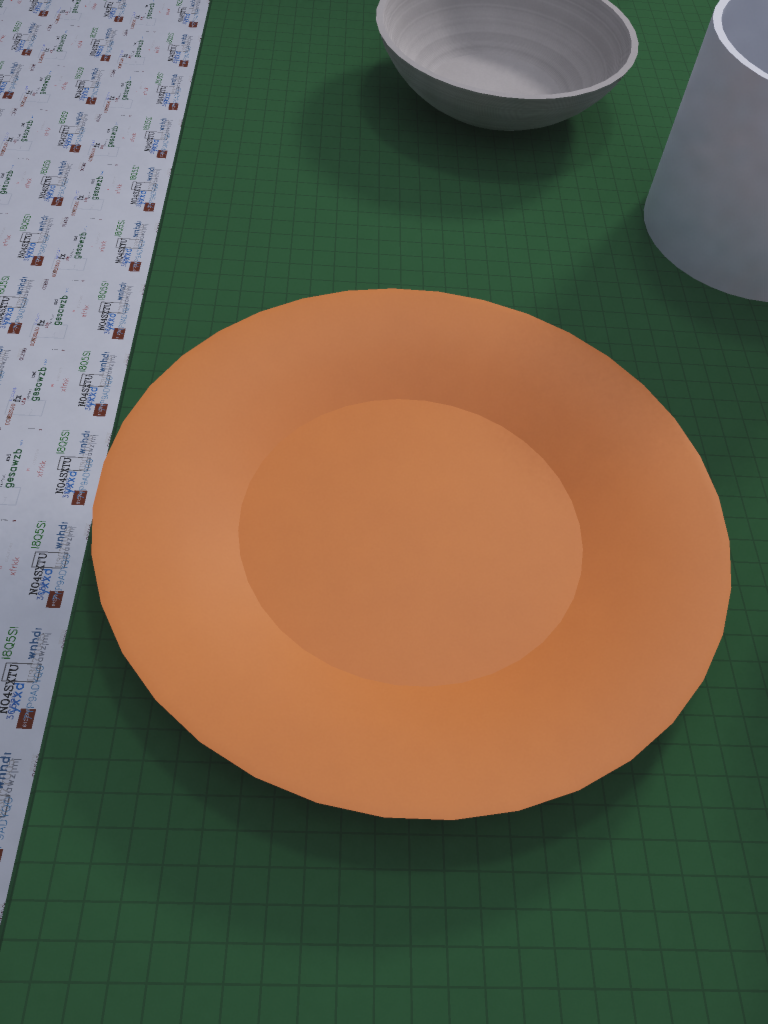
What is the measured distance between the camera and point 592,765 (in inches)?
8.95

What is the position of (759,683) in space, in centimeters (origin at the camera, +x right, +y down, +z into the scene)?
(10.8, 4.9, 26.4)

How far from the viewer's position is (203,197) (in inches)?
14.71

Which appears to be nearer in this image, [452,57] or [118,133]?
[452,57]

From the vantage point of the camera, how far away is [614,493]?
0.945 feet

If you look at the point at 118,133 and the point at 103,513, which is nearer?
the point at 103,513

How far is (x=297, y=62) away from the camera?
0.438 meters

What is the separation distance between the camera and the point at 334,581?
268 millimetres

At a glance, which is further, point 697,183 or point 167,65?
point 167,65

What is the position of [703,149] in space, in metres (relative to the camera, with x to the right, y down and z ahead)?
(0.117, -0.133, 0.336)

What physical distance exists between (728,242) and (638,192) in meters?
0.065

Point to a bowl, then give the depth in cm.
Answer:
(508,56), 44.8 cm

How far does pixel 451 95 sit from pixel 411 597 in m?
0.230

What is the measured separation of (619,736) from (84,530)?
1.120 metres

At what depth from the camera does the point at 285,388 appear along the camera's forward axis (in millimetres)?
303

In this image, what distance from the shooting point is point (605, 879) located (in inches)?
9.00

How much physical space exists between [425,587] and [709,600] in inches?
3.18

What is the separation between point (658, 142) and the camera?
1.382 feet
